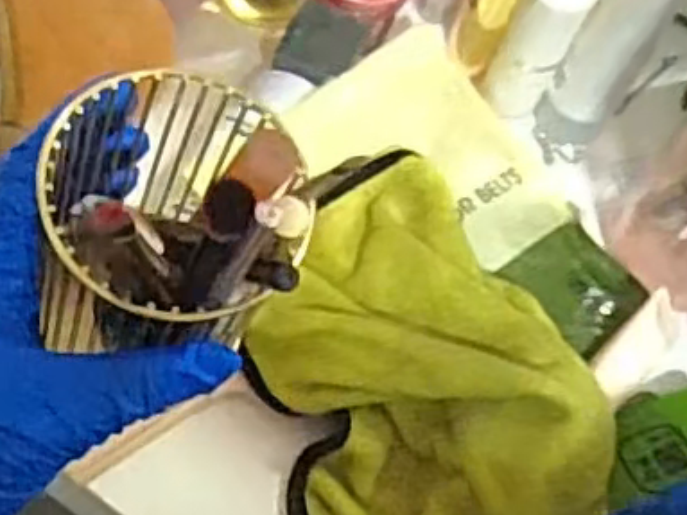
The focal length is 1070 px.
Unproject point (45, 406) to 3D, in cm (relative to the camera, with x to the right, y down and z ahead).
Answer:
(-8.9, 4.5, 31.1)

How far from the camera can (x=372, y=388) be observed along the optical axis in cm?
46.9

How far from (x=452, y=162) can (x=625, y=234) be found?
0.091 m

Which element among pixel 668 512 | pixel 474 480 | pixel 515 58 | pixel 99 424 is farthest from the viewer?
pixel 515 58

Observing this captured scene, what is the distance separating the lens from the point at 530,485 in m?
0.442

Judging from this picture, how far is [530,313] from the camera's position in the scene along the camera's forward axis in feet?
1.568

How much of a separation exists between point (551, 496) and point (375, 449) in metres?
0.078

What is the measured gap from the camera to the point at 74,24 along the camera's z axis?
0.506 m

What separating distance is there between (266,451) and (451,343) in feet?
0.321

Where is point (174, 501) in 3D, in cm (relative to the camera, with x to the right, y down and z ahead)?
(-7.6, 11.0, 47.4)

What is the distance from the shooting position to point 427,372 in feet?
1.512

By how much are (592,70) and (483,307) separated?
0.418 feet

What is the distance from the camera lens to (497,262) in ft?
1.688

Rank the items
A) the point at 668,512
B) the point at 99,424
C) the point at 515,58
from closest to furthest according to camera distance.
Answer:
1. the point at 99,424
2. the point at 668,512
3. the point at 515,58

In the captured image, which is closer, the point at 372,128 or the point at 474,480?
the point at 474,480

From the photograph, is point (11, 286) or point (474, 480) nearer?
point (11, 286)

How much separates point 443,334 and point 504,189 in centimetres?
9.6

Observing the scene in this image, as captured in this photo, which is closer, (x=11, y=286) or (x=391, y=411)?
(x=11, y=286)

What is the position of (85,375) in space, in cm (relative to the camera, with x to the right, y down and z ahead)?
(-7.7, 3.5, 31.3)

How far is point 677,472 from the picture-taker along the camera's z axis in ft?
1.583

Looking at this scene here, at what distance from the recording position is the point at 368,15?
22.99 inches

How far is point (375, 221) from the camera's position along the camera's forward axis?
0.503m
